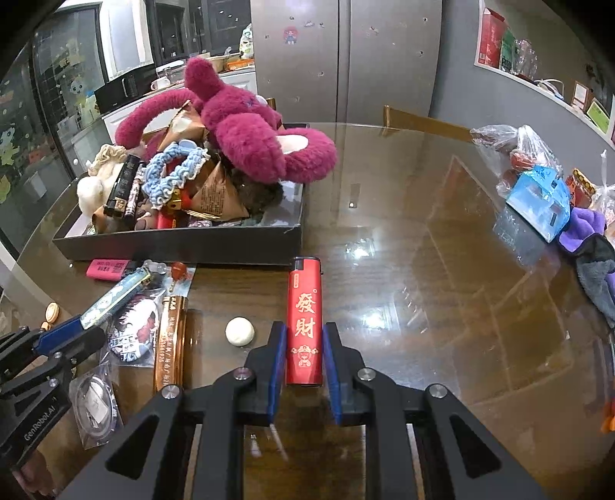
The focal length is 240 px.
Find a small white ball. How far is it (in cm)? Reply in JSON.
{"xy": [239, 332], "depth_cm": 14.3}
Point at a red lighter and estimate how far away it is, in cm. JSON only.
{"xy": [305, 323], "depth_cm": 12.4}
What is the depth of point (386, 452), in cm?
4.4
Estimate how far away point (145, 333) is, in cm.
13.6
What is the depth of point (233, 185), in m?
0.188
